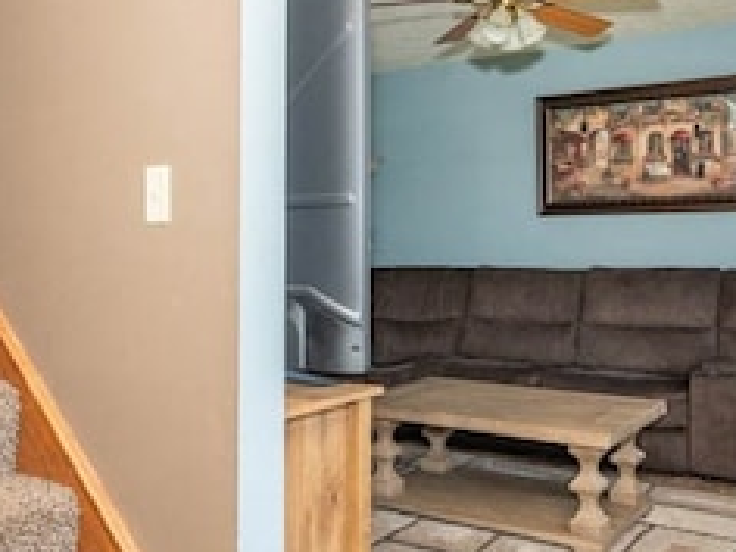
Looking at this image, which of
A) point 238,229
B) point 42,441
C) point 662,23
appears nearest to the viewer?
point 238,229

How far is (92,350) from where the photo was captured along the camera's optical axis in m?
1.76

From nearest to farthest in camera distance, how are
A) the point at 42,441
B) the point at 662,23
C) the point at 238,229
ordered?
the point at 238,229
the point at 42,441
the point at 662,23

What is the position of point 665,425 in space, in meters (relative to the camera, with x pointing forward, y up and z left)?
(3.89, -0.67, -1.38)

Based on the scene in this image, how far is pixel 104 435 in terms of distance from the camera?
1752 millimetres

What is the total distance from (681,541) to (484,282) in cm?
227

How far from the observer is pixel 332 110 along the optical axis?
1660 mm

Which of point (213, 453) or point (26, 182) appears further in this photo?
point (26, 182)

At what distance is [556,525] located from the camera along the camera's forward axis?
3.20 m

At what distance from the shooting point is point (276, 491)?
1.61 m

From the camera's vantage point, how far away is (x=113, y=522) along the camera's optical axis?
1.72 m

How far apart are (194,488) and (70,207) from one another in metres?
0.62

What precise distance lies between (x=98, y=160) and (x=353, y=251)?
534 millimetres

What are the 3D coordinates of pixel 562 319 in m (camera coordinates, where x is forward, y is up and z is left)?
(4.75, -0.23, -1.11)

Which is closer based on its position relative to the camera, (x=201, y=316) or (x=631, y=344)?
(x=201, y=316)

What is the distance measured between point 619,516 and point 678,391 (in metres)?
0.87

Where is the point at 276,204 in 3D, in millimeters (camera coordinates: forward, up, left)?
(1541, 134, 157)

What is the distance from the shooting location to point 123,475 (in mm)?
1721

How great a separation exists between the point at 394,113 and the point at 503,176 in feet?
3.07

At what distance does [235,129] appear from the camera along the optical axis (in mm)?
1468

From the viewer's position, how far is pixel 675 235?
4705mm

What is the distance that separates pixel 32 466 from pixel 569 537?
193cm
